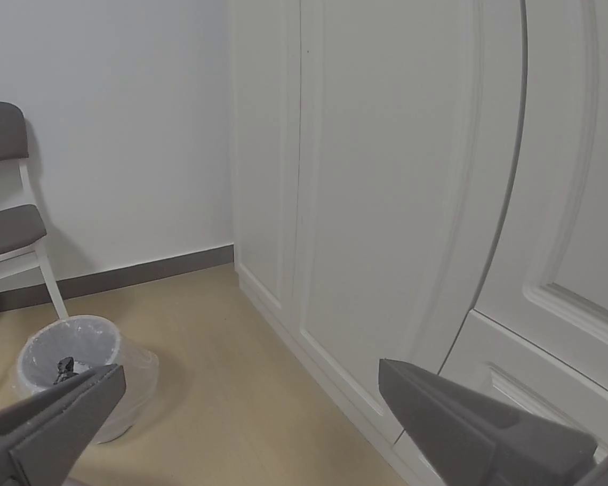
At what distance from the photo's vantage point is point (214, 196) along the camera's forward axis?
1.114 meters

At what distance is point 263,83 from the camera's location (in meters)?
0.614

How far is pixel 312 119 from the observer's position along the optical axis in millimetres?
508

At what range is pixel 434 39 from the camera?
283 mm

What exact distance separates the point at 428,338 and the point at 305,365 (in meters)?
0.466

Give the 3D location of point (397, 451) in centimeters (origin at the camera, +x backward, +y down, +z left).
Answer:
(-50.1, 43.2, -21.4)

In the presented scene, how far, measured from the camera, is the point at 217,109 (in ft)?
3.198

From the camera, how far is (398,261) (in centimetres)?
42.6

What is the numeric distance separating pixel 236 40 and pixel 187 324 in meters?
0.926

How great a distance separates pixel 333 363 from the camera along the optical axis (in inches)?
24.60

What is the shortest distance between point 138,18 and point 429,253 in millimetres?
1105

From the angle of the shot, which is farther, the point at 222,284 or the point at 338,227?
the point at 222,284

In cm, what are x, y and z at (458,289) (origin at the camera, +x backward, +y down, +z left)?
(-35.1, 6.2, -20.6)

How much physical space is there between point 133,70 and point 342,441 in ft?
4.181

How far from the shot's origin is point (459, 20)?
25.0 cm

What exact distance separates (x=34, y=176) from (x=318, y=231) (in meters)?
0.970

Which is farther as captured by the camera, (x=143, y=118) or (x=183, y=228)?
(x=183, y=228)

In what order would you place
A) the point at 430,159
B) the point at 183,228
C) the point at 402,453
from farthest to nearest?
the point at 183,228 → the point at 402,453 → the point at 430,159

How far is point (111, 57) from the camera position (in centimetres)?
66.4

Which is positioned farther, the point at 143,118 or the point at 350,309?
the point at 143,118

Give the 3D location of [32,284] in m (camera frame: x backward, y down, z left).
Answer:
(-0.748, 0.180, 1.045)

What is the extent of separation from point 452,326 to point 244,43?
2.606 ft

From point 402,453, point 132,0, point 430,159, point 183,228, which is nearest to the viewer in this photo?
point 430,159
